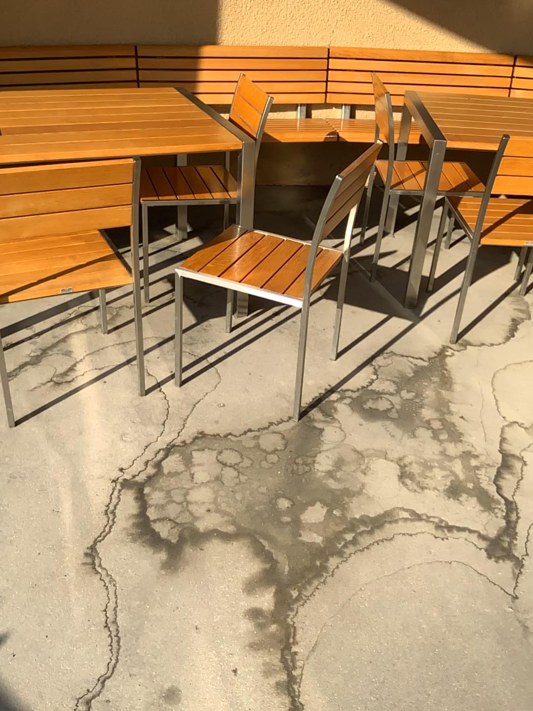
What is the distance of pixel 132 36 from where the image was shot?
378 cm

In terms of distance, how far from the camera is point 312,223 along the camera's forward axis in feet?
13.5

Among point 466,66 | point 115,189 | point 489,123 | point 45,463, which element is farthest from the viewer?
point 466,66

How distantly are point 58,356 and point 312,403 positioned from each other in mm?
947

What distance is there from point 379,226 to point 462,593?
2360 millimetres

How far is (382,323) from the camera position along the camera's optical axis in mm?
3011

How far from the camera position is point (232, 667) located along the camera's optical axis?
1.64 m

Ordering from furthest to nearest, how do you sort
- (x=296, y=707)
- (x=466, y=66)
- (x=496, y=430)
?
1. (x=466, y=66)
2. (x=496, y=430)
3. (x=296, y=707)

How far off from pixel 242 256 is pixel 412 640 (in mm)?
1306

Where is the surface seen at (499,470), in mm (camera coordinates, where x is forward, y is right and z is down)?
(2257, 731, 360)

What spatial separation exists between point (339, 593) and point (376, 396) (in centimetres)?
89

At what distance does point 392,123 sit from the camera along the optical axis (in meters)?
3.79

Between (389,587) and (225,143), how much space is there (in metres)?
1.60

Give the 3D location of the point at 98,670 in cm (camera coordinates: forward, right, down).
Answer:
(161, -37, 70)

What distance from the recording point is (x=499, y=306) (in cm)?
319

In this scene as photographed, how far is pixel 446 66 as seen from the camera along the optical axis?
4.08m

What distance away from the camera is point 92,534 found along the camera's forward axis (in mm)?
1942

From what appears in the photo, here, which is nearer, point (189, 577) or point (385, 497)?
point (189, 577)

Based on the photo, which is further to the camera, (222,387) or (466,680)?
(222,387)

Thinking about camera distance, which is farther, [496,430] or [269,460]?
[496,430]

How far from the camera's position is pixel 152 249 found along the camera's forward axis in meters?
3.36

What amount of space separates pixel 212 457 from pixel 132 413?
1.12ft

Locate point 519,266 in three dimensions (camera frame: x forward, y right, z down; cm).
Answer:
(351, 125, -44)
